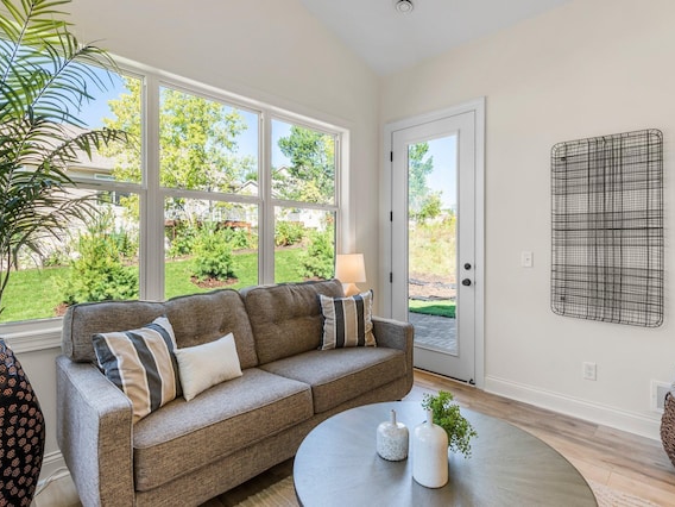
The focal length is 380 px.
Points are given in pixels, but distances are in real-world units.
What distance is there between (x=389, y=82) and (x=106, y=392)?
3.58 metres

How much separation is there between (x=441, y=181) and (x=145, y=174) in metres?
2.41

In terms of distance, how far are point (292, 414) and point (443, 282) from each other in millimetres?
2020

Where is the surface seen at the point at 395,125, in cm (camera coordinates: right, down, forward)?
(58, -128, 383)

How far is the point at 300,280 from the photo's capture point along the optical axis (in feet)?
11.4

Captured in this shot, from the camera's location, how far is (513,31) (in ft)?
9.89

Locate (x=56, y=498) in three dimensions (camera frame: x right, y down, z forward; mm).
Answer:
(-1368, 1190, 1901)

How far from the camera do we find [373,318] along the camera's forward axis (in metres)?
3.00

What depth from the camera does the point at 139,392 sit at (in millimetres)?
1705

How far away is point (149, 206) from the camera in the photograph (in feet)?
8.12

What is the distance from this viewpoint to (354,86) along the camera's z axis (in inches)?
148

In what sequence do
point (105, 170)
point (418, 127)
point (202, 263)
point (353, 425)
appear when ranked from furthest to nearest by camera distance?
point (418, 127) → point (202, 263) → point (105, 170) → point (353, 425)

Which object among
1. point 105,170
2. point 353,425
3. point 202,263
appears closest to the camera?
point 353,425

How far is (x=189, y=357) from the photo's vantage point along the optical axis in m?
1.96

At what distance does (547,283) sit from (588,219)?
54cm

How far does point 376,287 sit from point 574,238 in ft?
6.17

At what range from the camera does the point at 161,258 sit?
2.53 meters

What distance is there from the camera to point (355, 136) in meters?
3.77

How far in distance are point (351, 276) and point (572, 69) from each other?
7.47 feet

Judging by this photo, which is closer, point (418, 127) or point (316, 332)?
point (316, 332)

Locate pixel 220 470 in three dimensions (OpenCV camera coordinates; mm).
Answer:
(-517, 960, 1712)

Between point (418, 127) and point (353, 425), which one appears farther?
point (418, 127)

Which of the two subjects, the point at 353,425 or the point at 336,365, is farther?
the point at 336,365
